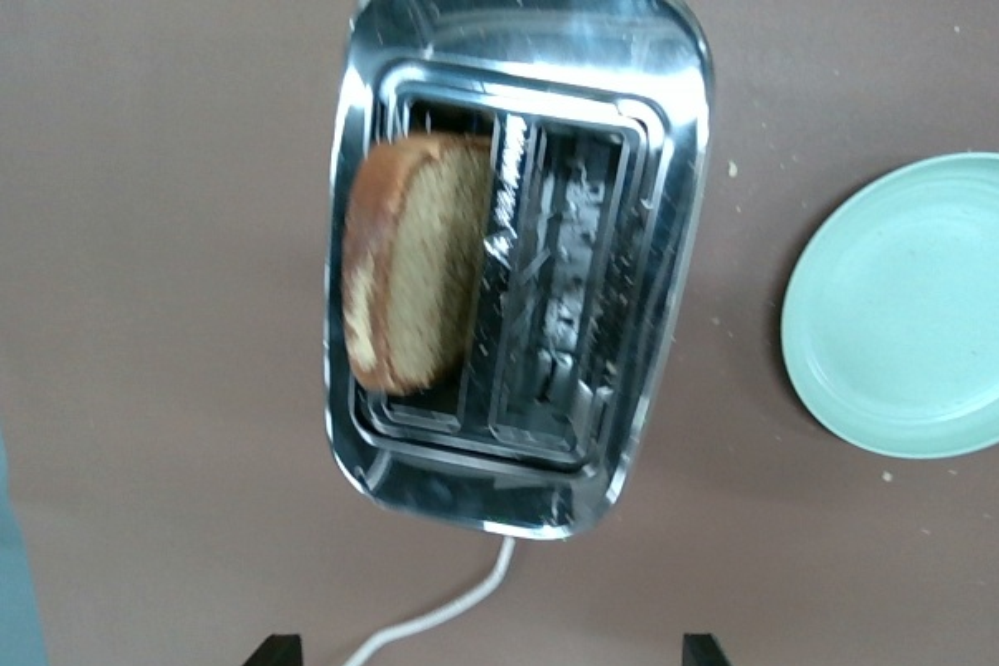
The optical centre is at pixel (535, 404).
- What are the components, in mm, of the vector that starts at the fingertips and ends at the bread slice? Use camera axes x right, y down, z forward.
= (-34, -137, 79)
